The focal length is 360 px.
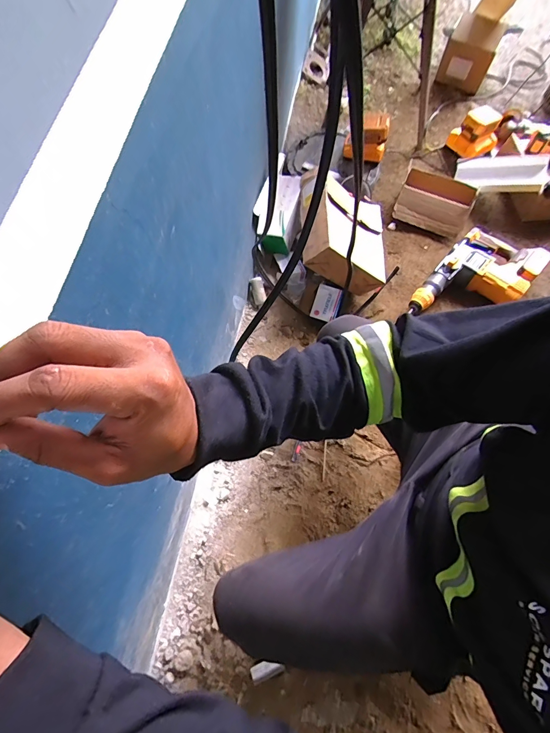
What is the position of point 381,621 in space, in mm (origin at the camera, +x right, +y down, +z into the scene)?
(147, 352, 494)

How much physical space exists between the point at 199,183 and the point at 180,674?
0.954 m

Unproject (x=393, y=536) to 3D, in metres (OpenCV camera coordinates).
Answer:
(0.175, 0.251, 0.529)

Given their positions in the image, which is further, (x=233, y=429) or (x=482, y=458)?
(x=482, y=458)

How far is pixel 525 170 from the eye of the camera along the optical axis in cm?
111.7

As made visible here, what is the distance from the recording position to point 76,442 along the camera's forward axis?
19.0cm

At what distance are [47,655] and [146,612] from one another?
21.68 inches

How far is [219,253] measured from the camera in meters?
0.748

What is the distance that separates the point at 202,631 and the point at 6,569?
0.650 metres

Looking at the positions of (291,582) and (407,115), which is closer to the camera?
(291,582)

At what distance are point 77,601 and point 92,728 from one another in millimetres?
278

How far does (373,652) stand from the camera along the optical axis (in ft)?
1.632

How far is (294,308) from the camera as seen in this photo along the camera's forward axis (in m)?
1.024

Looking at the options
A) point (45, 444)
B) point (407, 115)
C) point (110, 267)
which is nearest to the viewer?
point (45, 444)

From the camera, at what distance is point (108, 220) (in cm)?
33.8

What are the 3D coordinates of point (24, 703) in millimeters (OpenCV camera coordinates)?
(-130, 174, 185)

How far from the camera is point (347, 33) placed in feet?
0.754

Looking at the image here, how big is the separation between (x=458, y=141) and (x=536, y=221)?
377 millimetres

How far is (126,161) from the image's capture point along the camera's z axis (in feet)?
1.139

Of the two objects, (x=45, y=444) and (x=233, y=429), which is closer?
(x=45, y=444)

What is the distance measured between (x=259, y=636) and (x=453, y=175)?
4.786ft

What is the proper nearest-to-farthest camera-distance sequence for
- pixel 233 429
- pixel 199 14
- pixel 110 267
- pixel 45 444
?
pixel 45 444 < pixel 233 429 < pixel 110 267 < pixel 199 14

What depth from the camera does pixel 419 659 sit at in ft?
1.572
